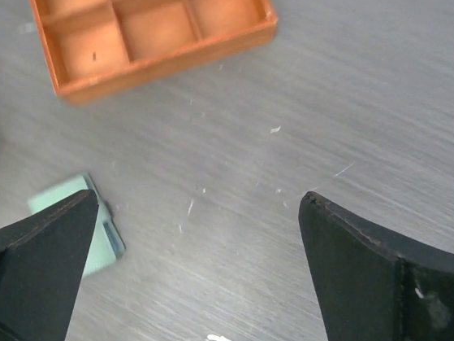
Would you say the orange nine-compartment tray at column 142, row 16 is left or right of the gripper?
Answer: left
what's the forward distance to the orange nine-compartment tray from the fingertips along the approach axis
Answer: 33.6 centimetres
